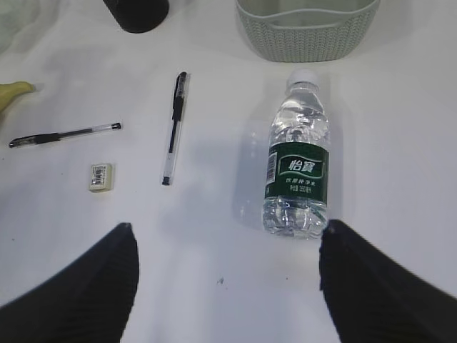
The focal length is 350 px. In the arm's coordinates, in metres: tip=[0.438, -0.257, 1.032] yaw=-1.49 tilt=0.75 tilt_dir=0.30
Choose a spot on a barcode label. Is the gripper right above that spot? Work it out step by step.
Barcode label: pixel (273, 157)
Where the gripper would land: (271, 253)
Error right in the image: about 0.009 m
Error up in the image: about 0.089 m
Image right, in the arm's axes = (cos(yaw), sin(yaw)) = (cos(-1.49), sin(-1.49)) = (0.081, -0.997)
Image up, in the arm's axes = (-sin(yaw), cos(yaw)) = (0.997, 0.081)
Move = error right * image right + error up * image up = 0.009 * (0.081, -0.997) + 0.089 * (0.997, 0.081) = (0.089, -0.002) m
Target = tip + move = (0.438, -0.257) + (0.089, -0.002) = (0.527, -0.259) m
Length of the move = sqrt(0.089^2 + (-0.002)^2) = 0.089 m
Lined up (within 0.02 m)? 0.089 >= 0.02, so no
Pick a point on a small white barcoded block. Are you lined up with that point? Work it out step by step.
Small white barcoded block: pixel (102, 171)
Where the gripper would land: (271, 253)
Error right in the image: about -0.194 m
Error up in the image: about 0.097 m
Image right, in the arm's axes = (cos(yaw), sin(yaw)) = (cos(-1.49), sin(-1.49)) = (0.081, -0.997)
Image up, in the arm's axes = (-sin(yaw), cos(yaw)) = (0.997, 0.081)
Move = error right * image right + error up * image up = -0.194 * (0.081, -0.997) + 0.097 * (0.997, 0.081) = (0.081, 0.201) m
Target = tip + move = (0.438, -0.257) + (0.081, 0.201) = (0.519, -0.056) m
Length of the move = sqrt(0.081^2 + 0.201^2) = 0.217 m
Lined up (within 0.02 m)? 0.217 >= 0.02, so no
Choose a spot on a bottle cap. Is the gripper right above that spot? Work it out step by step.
Bottle cap: pixel (300, 75)
Where the gripper would land: (271, 253)
Error right in the image: about 0.043 m
Error up in the image: about 0.182 m
Image right, in the arm's axes = (cos(yaw), sin(yaw)) = (cos(-1.49), sin(-1.49)) = (0.081, -0.997)
Image up, in the arm's axes = (-sin(yaw), cos(yaw)) = (0.997, 0.081)
Move = error right * image right + error up * image up = 0.043 * (0.081, -0.997) + 0.182 * (0.997, 0.081) = (0.185, -0.028) m
Target = tip + move = (0.438, -0.257) + (0.185, -0.028) = (0.623, -0.285) m
Length of the move = sqrt(0.185^2 + (-0.028)^2) = 0.187 m
Lined up (within 0.02 m)? 0.187 >= 0.02, so no
